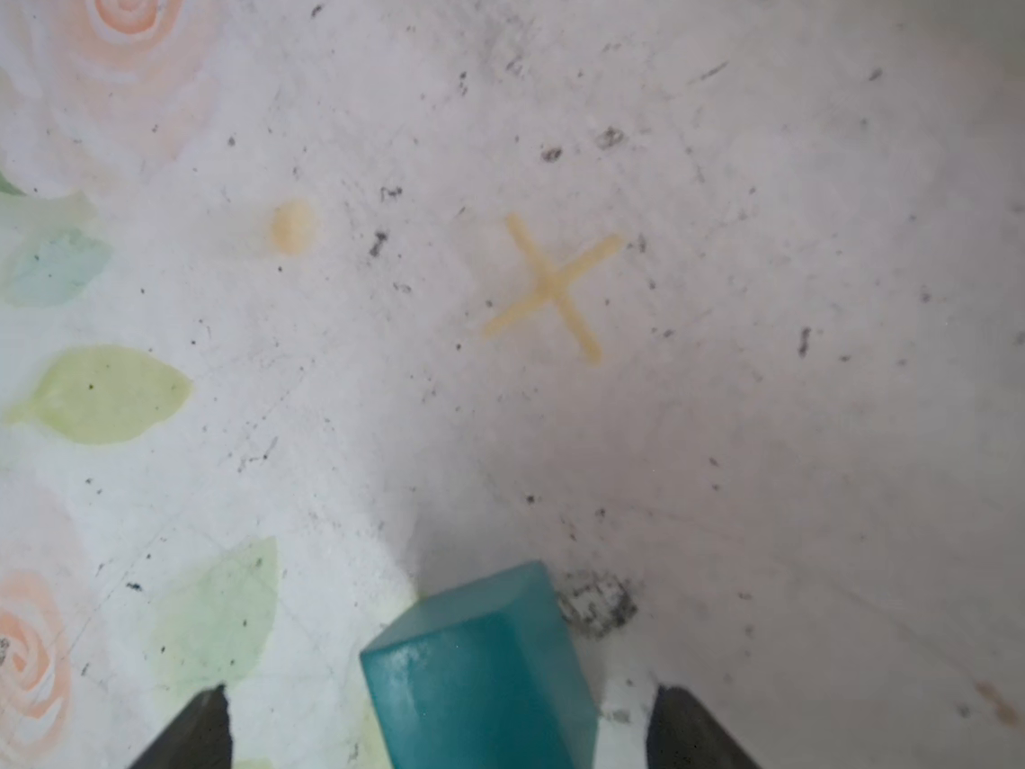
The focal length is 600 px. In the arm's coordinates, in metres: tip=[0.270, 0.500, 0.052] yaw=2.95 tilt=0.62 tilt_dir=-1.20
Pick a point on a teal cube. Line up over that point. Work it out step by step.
Teal cube: at (477, 686)
Where the gripper would land: (439, 717)
Offset right in the image ≈ 0.006 m
Offset up in the image ≈ 0.005 m
Image right, in the arm's axes = (cos(yaw), sin(yaw)) = (cos(2.95), sin(2.95)) = (-0.982, 0.190)
Image up, in the arm's axes = (-sin(yaw), cos(yaw)) = (-0.190, -0.982)
Move = offset right × image right + offset up × image up = 0.006 × (-0.982, 0.190) + 0.005 × (-0.190, -0.982) = (-0.007, -0.004) m
New position = tip + move = (0.270, 0.500) + (-0.007, -0.004) = (0.263, 0.496) m
Distance to move = √((-0.007)² + (-0.004)²) = 0.008 m
Lined up before the move (within 0.02 m)? 0.008 < 0.02, so yes
